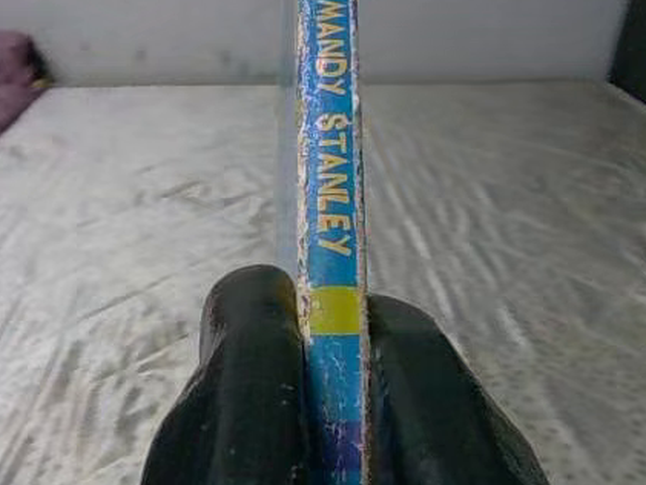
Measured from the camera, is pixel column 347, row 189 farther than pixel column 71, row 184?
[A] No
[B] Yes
[A] No
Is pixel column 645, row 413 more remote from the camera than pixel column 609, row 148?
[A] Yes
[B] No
[B] No
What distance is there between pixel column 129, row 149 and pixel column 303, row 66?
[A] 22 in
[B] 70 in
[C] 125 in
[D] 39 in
[D] 39 in
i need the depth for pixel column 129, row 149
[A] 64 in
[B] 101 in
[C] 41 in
[C] 41 in
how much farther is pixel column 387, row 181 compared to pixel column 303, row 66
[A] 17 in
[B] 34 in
[B] 34 in
